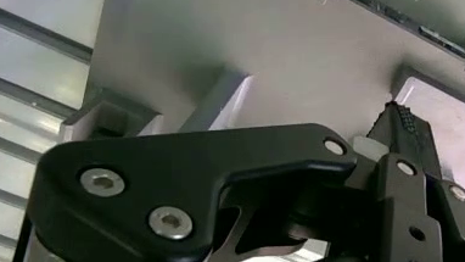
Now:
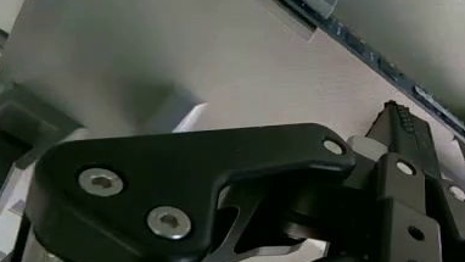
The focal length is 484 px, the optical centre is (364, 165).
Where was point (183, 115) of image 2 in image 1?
[234, 89]
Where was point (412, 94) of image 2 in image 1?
[418, 33]
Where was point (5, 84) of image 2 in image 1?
[96, 89]
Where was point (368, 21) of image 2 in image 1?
out of view
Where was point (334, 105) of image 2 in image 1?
[357, 57]
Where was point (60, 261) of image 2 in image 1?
on the gripper
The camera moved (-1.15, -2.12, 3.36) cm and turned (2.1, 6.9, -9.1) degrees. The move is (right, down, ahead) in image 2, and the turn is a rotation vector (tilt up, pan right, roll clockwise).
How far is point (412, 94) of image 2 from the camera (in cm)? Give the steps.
In image 1: (418, 33)
Lens distortion: small
Corrected for the turn = (418, 33) rotated by (-2.1, -6.9, 9.1) degrees = (378, 58)
Parallax in y = 58 − 94 = -36 px
Pixels from centre = 58 − 165 = -107 px
Depth = (focal length × move down − pixels from centre × move ahead) / parallax = (484 × (-2.12) − (-107) × 3.36) / (-36) = (-1026.08 − (-359.52)) / (-36) = -666.56 / (-36) = 18.5 cm
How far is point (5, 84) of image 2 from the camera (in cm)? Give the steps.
In image 1: (96, 89)
Lens distortion: too large to triangulate
Depth ≈ 20.1 cm
